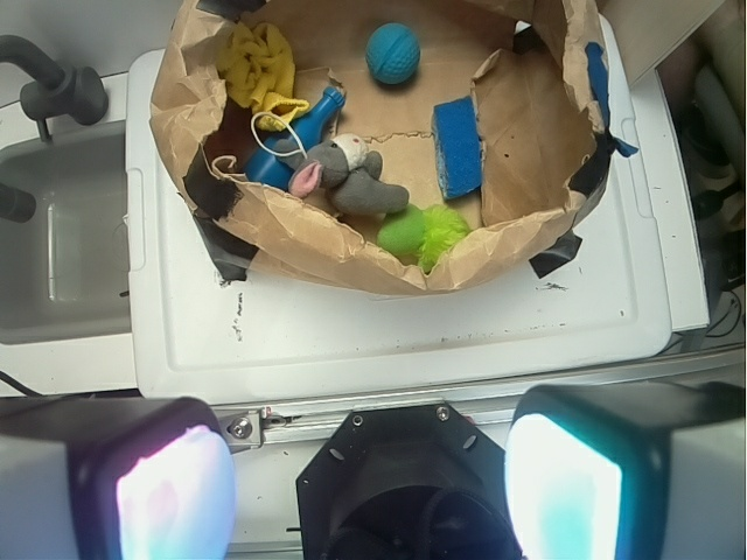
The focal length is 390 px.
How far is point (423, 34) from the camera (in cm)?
28.6
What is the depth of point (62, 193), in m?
0.370
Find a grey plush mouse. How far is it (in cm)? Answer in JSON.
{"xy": [351, 175], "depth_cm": 22.9}
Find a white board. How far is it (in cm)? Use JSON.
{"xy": [409, 338], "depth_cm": 27.6}
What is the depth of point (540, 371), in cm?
27.1
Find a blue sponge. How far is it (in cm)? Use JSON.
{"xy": [458, 145], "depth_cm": 26.2}
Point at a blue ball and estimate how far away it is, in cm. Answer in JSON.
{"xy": [393, 53], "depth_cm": 26.0}
